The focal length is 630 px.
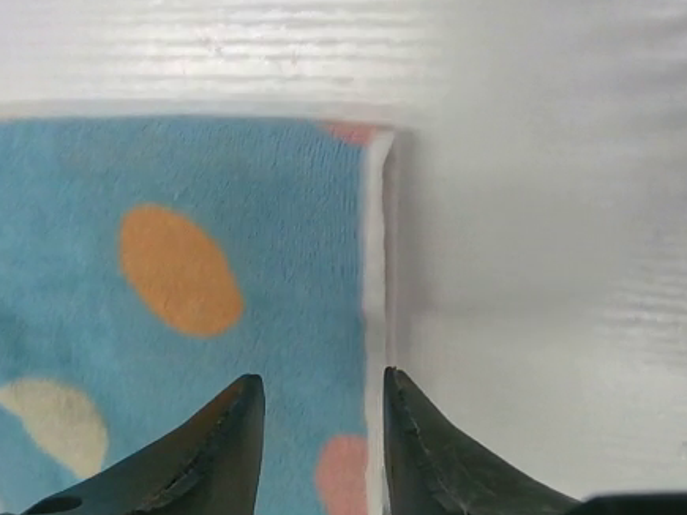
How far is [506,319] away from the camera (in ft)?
0.570

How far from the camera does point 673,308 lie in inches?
6.29

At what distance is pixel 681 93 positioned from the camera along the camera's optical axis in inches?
5.79

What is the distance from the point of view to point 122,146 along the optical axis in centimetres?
18.6

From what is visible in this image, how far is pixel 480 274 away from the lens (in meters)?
0.172

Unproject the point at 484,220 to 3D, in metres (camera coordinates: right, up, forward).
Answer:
(0.038, 0.010, 0.168)

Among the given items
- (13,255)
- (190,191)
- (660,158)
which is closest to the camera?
(660,158)

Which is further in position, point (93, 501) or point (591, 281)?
point (591, 281)

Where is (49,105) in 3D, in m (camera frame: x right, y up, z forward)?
(-0.092, 0.048, 0.198)

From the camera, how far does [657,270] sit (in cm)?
15.9

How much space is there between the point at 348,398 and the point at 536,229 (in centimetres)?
7.3

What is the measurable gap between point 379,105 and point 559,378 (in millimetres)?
91

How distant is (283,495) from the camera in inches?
7.95

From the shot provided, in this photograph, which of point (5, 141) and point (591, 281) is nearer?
point (591, 281)

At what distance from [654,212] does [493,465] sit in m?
0.098

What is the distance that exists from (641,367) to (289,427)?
4.14 inches

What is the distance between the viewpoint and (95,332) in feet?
0.676

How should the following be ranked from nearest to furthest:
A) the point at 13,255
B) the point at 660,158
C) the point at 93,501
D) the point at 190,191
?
the point at 93,501, the point at 660,158, the point at 190,191, the point at 13,255

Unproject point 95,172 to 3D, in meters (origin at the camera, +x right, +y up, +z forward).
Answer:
(-0.075, 0.025, 0.190)

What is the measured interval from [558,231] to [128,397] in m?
0.148

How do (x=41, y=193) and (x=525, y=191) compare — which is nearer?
(x=525, y=191)

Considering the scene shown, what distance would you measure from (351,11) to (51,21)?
0.093 m

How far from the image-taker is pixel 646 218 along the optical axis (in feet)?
0.513
